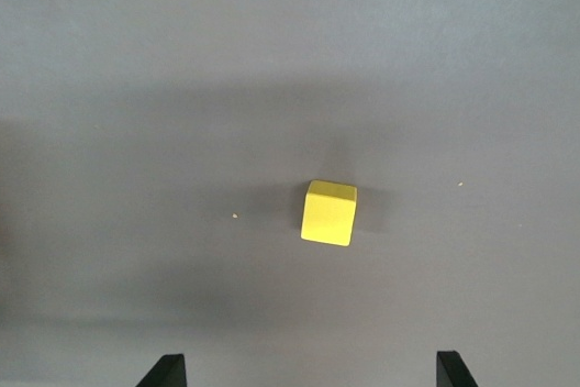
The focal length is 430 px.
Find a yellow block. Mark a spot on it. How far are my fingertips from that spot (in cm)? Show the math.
Where the fingertips would meet: pixel (311, 360), depth ≈ 16.4 cm
Yellow block: pixel (331, 202), depth ≈ 41.1 cm
Ahead = object depth - fingertip depth = 41.1 - 16.4 = 24.7 cm
Right of the fingertips ≈ 0.2 cm
Down from the fingertips ≈ -6.2 cm
Distance = sqrt(ahead^2 + right^2 + down^2) = sqrt(24.7^2 + 0.2^2 + (-6.2)^2) = 25.5 cm
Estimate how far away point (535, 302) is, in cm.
48.7
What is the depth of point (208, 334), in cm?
53.3
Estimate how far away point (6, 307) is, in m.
0.539
